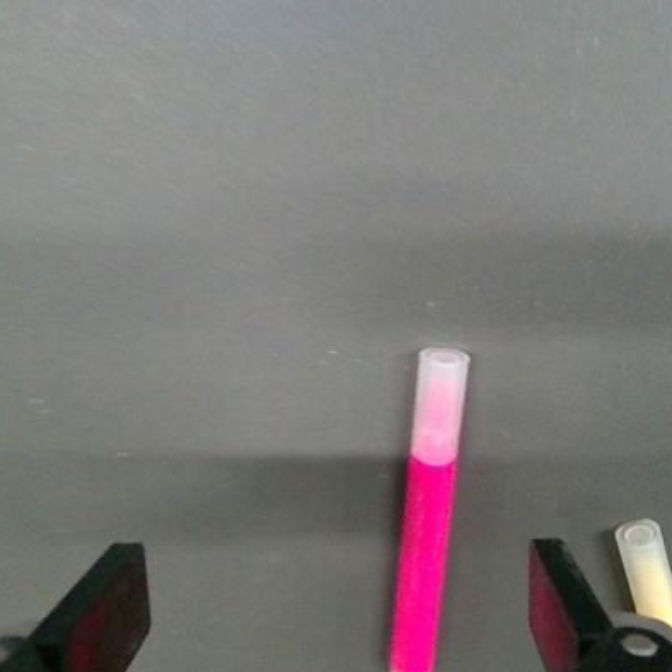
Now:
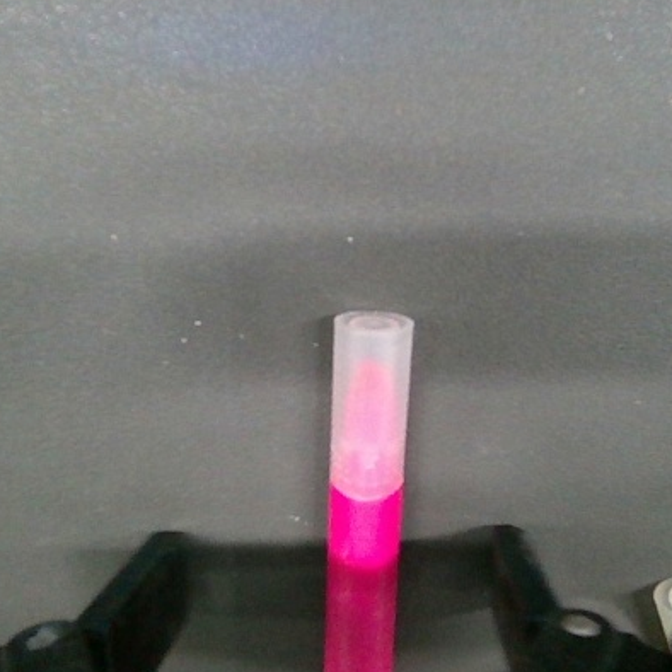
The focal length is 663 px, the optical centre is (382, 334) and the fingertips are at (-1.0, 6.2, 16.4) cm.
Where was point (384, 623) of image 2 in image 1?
[441, 544]
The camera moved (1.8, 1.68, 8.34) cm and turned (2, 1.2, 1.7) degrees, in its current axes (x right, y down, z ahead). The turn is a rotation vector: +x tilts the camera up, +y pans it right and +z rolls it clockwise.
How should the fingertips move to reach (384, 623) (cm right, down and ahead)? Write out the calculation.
Same point in image 1: (441, 544)
Lens distortion: small
Corrected for the turn = (441, 544) rotated by (-2, -1.2, -1.7) degrees = (434, 568)
Parallax in y = 568 − 623 = -55 px
Pixels from centre = 568 − 334 = 234 px
Depth = (focal length × move down − pixels from centre × move ahead) ÷ parallax = (663 × 1.68 − 234 × 8.34) ÷ (-55) = (1113.84 − 1951.56) ÷ (-55) = -837.72 ÷ (-55) = 15.2 cm
Right of the camera = (x − centre x) × depth ÷ focal length = (384 − 382) × 15.2 ÷ 663 = 0.0 cm
Down from the camera = (y − centre y) × depth ÷ focal length = (623 − 334) × 15.2 ÷ 663 = 6.6 cm
Offset = (right, down, depth) − fingertips = (0.0, 6.6, 15.2) − (-1.0, 6.2, 16.4) = (1.0, 0.4, -1.2) cm
Between the fingers? yes
